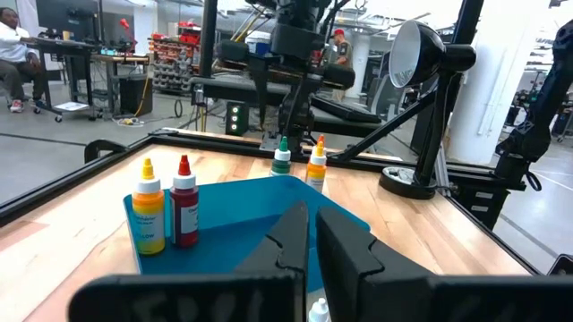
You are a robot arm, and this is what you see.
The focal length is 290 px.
The in-plane displacement between the gripper axis and the yellow-topped bottle at pixel <149, 217> amounts to 0.180 meters to the left and 0.124 meters down.
The yellow-topped bottle at pixel <149, 217> lies ahead of the gripper tips, along the gripper axis, by 0.208 meters.
